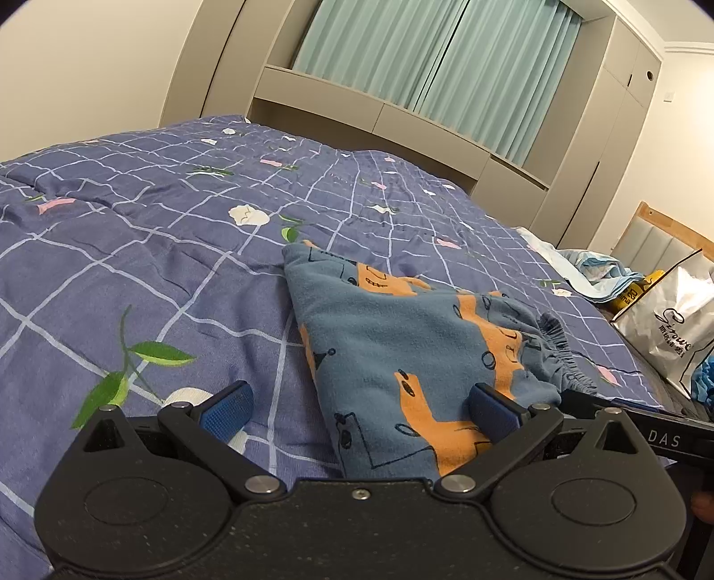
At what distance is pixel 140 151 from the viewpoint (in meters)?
0.381

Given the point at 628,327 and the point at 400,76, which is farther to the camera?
the point at 400,76

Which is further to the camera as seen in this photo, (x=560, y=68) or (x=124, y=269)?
(x=560, y=68)

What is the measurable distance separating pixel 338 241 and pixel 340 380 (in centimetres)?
21.7

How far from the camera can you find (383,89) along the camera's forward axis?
6.096 feet

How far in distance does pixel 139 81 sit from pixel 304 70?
42.94 inches

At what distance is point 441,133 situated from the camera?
5.333 feet

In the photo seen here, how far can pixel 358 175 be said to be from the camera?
785 millimetres

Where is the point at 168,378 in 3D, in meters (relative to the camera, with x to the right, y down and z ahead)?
(-0.083, 0.031, 0.125)

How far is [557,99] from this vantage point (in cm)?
176.4

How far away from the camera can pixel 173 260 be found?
202mm

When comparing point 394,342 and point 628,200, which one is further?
point 628,200

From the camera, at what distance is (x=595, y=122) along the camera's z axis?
59.30 inches

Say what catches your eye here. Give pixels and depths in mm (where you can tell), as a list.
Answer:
- bed [133, 249]: 187 mm
- elastic waistband [562, 352]
- pants [401, 352]: 154 mm

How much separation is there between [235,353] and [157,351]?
40 millimetres

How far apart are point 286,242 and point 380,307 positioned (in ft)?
0.496

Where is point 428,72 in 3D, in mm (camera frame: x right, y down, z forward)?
(447, -1559, 1787)

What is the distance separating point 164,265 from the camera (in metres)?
0.194
